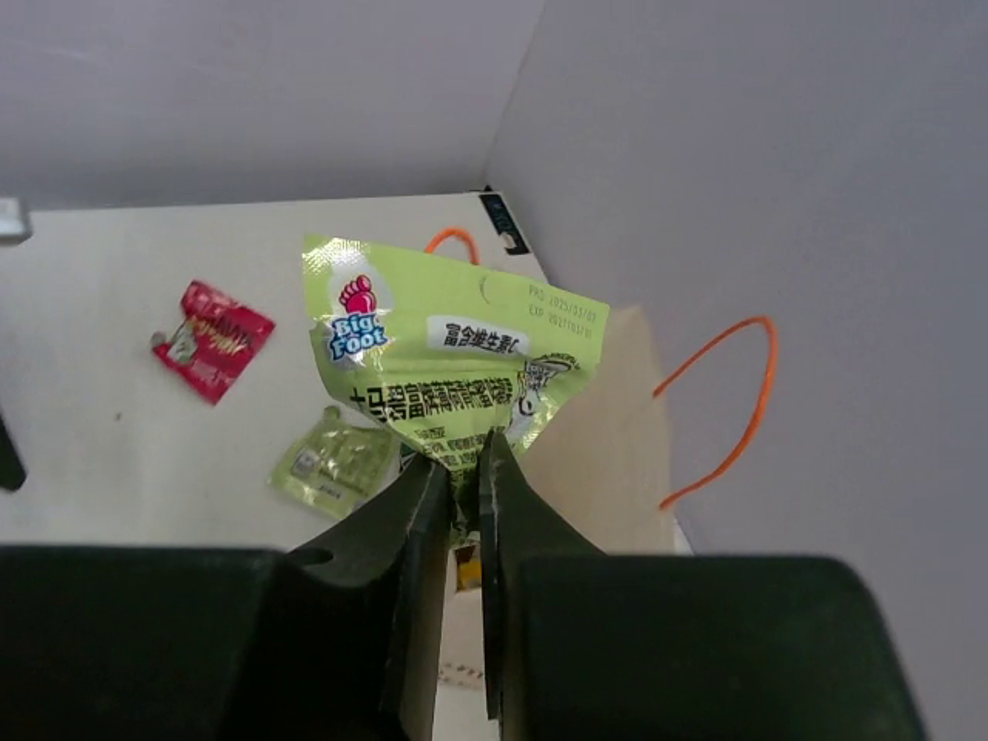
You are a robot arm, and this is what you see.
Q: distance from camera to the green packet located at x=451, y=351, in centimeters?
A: Maybe 12.5 cm.
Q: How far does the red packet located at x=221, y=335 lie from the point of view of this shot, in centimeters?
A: It's about 58.4 cm away.
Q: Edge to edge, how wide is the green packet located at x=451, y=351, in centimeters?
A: I'd put it at 3.9 cm.
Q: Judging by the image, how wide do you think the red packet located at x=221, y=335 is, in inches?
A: 2.7 in wide.
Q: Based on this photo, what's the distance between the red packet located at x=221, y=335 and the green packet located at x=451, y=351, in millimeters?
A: Approximately 527 mm.
